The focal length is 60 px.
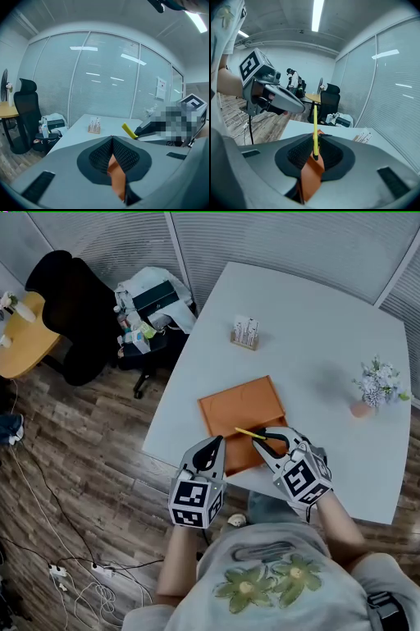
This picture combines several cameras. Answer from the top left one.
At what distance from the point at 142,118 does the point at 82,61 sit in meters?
1.545

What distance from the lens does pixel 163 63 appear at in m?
0.941

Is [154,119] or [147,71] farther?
[147,71]

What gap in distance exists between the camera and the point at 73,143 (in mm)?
352

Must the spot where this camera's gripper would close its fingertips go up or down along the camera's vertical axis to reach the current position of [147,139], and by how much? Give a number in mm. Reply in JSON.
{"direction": "down", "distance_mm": 28}

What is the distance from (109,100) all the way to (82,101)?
0.436 metres

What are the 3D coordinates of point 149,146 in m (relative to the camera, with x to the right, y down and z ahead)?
(0.050, 0.050, 0.052)

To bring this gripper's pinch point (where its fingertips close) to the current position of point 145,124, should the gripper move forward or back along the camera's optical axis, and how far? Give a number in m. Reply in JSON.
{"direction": "forward", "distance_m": 0.039}

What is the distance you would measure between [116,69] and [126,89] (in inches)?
15.16

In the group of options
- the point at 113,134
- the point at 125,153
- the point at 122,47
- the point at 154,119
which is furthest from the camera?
the point at 122,47

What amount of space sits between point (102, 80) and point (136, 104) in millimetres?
738

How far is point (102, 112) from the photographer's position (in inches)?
40.61

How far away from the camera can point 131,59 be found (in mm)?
930

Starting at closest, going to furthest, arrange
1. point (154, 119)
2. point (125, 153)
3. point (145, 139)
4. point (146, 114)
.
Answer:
point (125, 153) < point (145, 139) < point (154, 119) < point (146, 114)

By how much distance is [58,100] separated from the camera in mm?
1001

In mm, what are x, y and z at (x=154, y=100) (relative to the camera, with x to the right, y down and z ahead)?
(1030, -73, 1041)

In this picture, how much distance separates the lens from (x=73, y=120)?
41.12 inches

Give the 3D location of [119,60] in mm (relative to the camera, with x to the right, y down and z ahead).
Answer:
(249, -791, 931)

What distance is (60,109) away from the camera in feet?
3.355

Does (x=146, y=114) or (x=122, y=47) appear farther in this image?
(x=122, y=47)

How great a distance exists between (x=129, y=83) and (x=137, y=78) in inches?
8.06

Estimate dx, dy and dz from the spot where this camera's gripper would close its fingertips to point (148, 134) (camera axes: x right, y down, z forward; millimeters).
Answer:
(79, 21, 8)

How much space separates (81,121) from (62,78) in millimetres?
855

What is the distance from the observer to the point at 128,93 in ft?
3.292

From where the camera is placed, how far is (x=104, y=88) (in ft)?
3.232

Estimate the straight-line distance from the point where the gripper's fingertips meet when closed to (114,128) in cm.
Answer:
57.2
